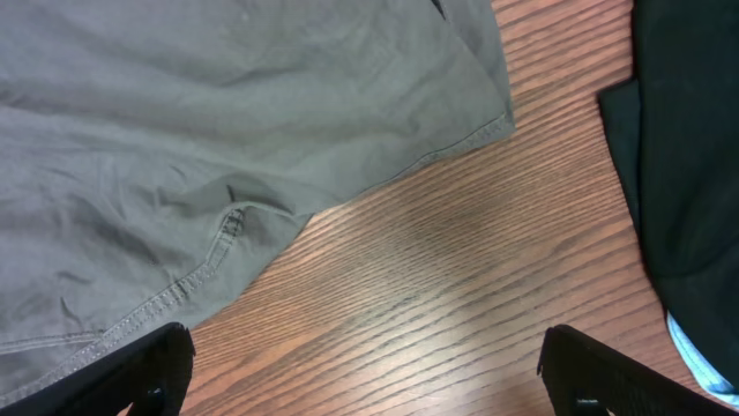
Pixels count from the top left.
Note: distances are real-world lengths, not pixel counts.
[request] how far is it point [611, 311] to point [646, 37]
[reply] 0.165m
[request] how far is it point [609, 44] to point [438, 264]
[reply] 0.162m
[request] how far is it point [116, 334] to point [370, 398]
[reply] 0.200m
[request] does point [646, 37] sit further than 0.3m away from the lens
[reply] nope
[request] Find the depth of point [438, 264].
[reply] 0.247m
